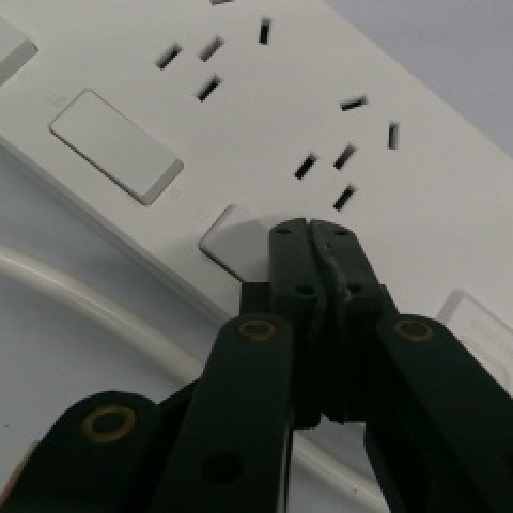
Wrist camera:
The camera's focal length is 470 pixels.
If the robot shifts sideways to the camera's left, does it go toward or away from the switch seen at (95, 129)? toward
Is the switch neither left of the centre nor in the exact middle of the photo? no
